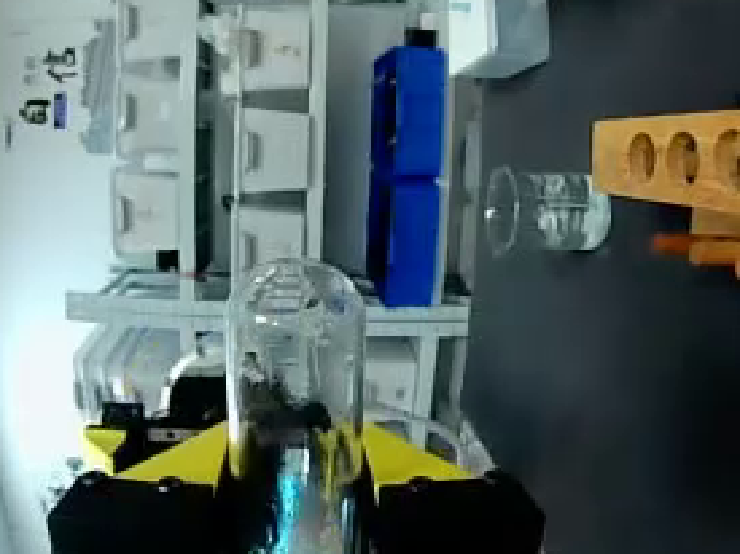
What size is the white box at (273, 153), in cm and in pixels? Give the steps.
Physical span ≈ 24.2 cm
Endpoints: (273, 111), (273, 189)
Span in the image = 189 − 111 = 78 px
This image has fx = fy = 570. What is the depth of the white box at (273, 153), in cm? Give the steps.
Distance = focal length × physical span ÷ span in the image = 570 × 24.2 ÷ 78 = 176.8 cm
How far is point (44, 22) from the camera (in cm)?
228.2
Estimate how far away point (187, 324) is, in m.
1.895
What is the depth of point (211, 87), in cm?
212.1
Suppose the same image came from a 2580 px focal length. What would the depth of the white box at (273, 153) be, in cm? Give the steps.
Distance = focal length × physical span ÷ span in the image = 2580 × 24.2 ÷ 78 = 800.5 cm
